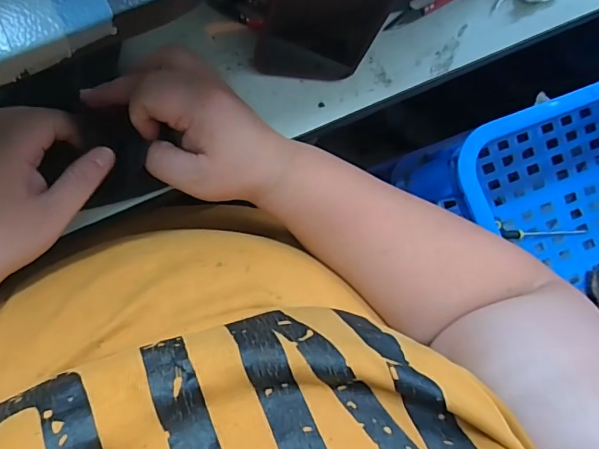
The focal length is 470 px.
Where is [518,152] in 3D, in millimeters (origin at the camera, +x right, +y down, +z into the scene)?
(262, -91, 628)

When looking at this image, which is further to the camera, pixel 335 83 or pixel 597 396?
pixel 335 83

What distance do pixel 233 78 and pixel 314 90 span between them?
6.6 centimetres

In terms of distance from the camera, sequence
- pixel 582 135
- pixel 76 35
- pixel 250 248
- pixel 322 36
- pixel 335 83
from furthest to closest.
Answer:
pixel 582 135
pixel 322 36
pixel 335 83
pixel 250 248
pixel 76 35

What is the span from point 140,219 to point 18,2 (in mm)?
237

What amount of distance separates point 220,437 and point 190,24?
0.945 feet

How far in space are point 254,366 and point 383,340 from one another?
64 millimetres

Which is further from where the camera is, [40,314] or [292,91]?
[292,91]

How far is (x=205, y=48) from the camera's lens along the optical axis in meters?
0.36

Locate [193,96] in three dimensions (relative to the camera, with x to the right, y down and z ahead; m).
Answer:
(-0.068, -0.081, 0.284)

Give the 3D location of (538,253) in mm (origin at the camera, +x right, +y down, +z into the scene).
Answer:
(288, 32, 646)

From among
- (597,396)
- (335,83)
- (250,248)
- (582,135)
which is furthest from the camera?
(582,135)

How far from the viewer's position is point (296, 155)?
0.32 metres

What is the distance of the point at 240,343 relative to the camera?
210 mm

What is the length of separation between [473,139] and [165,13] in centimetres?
34.3

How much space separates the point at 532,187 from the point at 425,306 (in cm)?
38.7

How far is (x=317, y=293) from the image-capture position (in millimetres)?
315

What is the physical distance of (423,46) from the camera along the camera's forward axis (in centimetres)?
40.8

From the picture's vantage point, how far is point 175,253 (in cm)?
29.1

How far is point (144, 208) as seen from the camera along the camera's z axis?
377 mm

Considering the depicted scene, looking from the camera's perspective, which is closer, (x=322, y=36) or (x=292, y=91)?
(x=292, y=91)

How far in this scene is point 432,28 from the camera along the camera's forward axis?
16.10 inches

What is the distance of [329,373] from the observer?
0.681 feet
